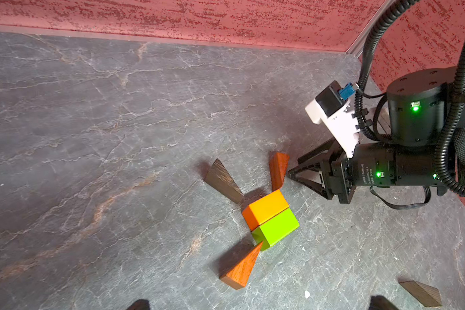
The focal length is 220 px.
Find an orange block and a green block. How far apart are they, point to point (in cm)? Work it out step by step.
Orange block: pixel (272, 205), depth ≈ 32.2 cm
Green block: pixel (278, 227), depth ≈ 31.0 cm
Difference across the image ≈ 2.9 cm
Depth difference = 32.2 - 31.0 = 1.2 cm
Distance = √(difference across the image² + depth difference²) = √(2.9² + 1.2²) = 3.1 cm
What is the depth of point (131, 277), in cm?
24.0
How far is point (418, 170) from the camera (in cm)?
26.6
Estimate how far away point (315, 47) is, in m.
0.692
